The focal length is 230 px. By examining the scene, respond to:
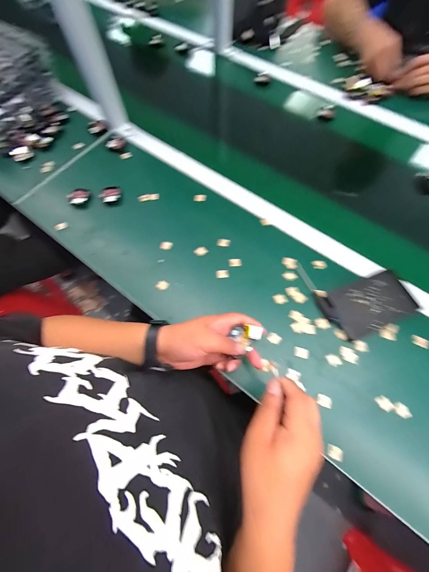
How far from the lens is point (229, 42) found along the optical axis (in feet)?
2.370

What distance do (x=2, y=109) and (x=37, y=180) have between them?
0.628 ft

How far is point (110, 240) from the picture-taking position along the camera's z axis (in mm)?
500

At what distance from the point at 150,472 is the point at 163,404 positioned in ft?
0.273

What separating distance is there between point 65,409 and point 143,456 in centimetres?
8.5

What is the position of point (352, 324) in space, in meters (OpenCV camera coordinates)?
(0.237, 0.067, 0.393)

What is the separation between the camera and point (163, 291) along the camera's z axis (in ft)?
1.438

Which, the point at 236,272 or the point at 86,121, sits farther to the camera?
the point at 86,121

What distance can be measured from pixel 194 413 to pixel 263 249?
315 millimetres

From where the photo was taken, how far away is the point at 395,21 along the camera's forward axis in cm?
70.7

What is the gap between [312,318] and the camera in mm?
408

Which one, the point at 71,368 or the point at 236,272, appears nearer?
the point at 71,368

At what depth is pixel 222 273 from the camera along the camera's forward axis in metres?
0.446

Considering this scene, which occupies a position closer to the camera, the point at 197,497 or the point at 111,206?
the point at 197,497

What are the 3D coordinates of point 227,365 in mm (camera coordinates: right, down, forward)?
(18, 113, 327)

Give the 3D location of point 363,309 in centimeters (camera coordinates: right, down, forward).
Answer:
(26.1, 4.2, 40.1)

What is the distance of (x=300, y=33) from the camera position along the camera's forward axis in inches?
29.90

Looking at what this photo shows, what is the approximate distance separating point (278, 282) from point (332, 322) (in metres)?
0.116

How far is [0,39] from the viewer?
57.1 centimetres

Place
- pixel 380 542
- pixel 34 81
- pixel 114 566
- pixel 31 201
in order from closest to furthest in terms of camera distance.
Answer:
pixel 114 566
pixel 31 201
pixel 34 81
pixel 380 542

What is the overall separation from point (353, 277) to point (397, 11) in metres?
0.914

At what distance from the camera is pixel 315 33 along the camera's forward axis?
762mm

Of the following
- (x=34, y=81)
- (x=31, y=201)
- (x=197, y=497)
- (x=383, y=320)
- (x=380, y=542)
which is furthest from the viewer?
(x=380, y=542)
